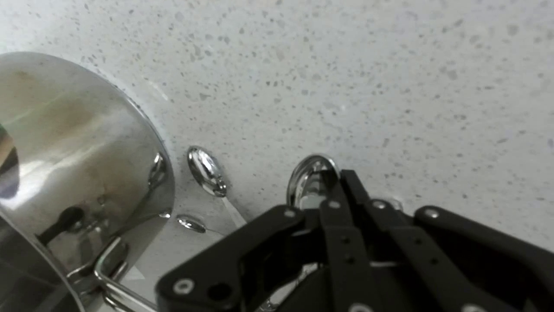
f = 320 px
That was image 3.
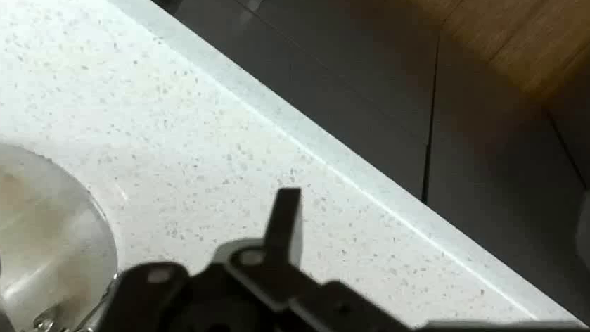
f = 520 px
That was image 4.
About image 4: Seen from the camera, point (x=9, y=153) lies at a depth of 0.362 m.
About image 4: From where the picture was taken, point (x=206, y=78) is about 0.314 m away.
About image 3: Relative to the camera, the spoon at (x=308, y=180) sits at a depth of 0.178 m.
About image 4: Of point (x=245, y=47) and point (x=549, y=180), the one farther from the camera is point (x=549, y=180).
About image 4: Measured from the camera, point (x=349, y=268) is 0.347 m away.
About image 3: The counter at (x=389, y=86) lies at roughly 0.160 m from the camera.
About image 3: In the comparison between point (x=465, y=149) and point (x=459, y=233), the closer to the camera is point (x=459, y=233).
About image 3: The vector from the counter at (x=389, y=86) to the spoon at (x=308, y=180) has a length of 0.065 m.
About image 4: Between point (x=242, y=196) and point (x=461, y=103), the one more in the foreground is point (x=242, y=196).
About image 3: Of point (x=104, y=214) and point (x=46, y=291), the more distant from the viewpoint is point (x=46, y=291).
